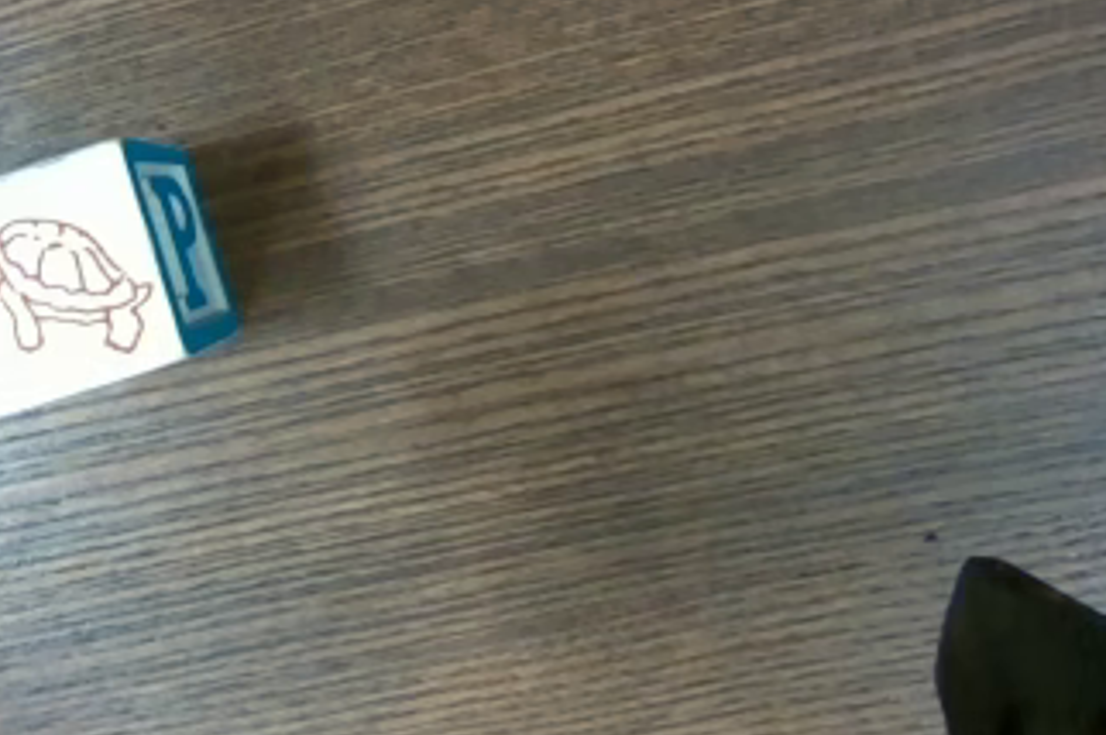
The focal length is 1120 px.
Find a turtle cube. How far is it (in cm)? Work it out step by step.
Location: (66, 252)
Edges: (39, 167), (111, 382)
Size in the image = √((111 − 39)² + (382 − 167)²) = 227 px
True size ≈ 2.9 cm
Distance = focal length × true size / size in the image = 1120 × 2.9 / 227 = 14.3 cm
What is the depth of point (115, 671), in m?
0.173
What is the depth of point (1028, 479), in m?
0.160
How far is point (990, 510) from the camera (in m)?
0.160
